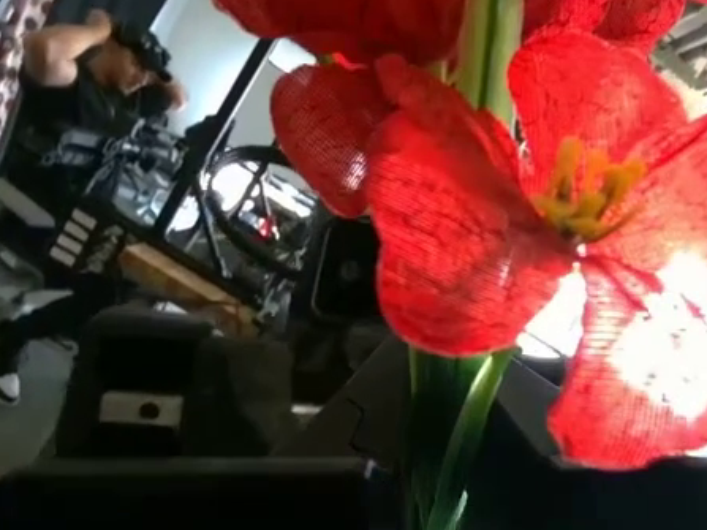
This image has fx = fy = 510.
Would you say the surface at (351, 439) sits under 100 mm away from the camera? yes
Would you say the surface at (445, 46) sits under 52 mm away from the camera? no
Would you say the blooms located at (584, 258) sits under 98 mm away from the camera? yes
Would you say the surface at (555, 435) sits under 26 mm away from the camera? no
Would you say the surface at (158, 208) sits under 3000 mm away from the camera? yes
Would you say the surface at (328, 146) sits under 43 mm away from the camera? no
